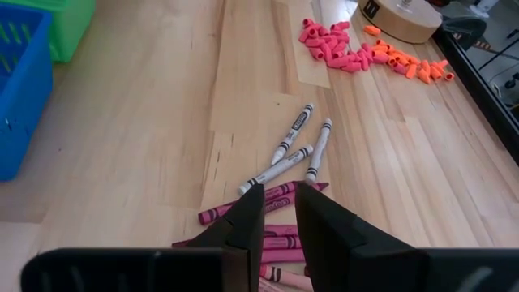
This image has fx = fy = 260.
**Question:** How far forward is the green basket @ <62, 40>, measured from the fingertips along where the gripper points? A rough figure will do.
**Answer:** That'd be 0.12m.

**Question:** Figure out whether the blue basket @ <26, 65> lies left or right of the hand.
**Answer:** Should be left.

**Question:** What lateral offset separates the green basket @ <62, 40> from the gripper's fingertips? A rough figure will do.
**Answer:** For the green basket @ <62, 40>: 0.16m to the left.

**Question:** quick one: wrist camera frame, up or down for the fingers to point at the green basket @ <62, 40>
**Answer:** Up.

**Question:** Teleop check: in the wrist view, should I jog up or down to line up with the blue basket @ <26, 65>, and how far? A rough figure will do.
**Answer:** Target offset 0.05m up.

